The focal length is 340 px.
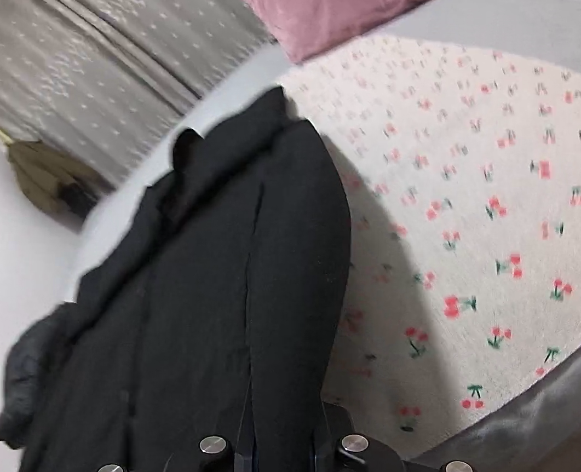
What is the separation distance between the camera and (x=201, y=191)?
17.63 inches

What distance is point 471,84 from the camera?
264 millimetres

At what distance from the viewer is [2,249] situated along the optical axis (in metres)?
1.596

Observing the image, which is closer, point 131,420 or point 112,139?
point 131,420

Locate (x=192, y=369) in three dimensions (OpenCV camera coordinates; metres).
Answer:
(-0.082, 0.109, 0.258)

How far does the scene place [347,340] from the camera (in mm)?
199

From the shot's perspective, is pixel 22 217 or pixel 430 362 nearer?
pixel 430 362

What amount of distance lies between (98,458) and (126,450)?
59mm

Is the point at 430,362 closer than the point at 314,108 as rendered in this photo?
Yes

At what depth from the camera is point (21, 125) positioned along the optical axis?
1.964m

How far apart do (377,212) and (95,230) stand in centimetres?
146.2

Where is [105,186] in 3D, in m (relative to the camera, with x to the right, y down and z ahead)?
(-1.484, -0.448, 2.455)

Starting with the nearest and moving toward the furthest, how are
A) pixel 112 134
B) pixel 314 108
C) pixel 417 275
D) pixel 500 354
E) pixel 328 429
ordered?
pixel 328 429
pixel 500 354
pixel 417 275
pixel 314 108
pixel 112 134

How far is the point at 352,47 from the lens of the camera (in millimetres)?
548

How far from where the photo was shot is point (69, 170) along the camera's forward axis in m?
2.122

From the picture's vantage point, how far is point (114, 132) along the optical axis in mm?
2256

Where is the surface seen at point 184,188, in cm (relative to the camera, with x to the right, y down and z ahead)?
(-16.1, -7.7, 50.1)

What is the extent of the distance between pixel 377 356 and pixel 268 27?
76.9 cm

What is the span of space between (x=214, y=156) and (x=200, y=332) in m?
0.292

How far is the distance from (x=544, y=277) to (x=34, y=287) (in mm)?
2340

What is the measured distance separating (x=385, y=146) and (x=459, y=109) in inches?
3.02

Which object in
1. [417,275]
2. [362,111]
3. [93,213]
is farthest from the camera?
[93,213]

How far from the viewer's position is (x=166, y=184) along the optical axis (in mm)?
535
